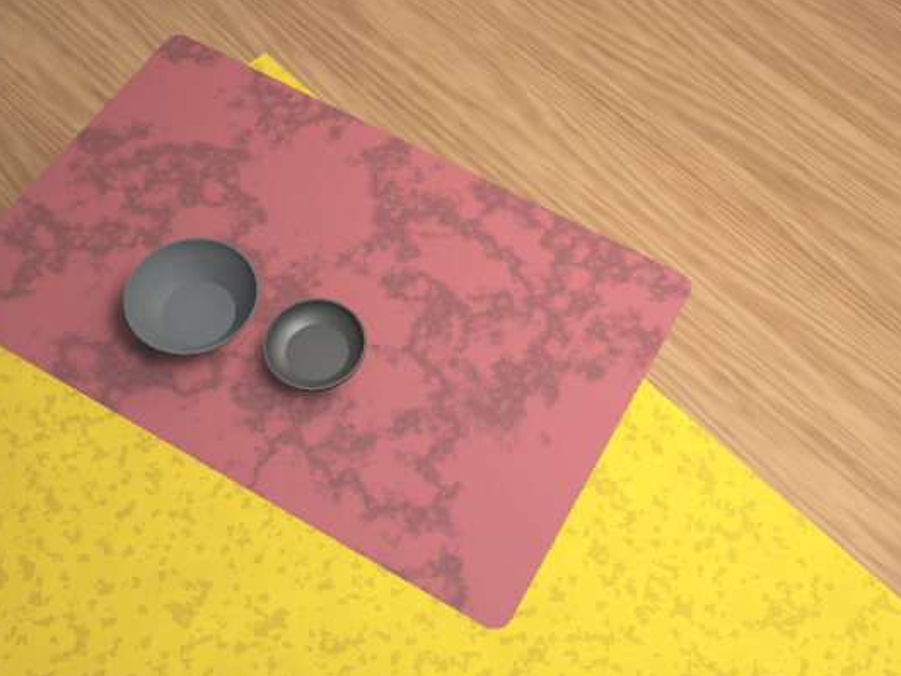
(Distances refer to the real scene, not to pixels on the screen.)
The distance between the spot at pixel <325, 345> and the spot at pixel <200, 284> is 13.0 centimeters.
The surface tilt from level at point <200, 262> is 52 deg.
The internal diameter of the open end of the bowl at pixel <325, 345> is 8.3 centimeters.
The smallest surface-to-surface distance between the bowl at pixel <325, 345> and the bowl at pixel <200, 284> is 1.6 centimeters.
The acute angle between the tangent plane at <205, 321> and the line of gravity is 90 deg.
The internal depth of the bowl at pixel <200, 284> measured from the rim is 3.3 centimeters.
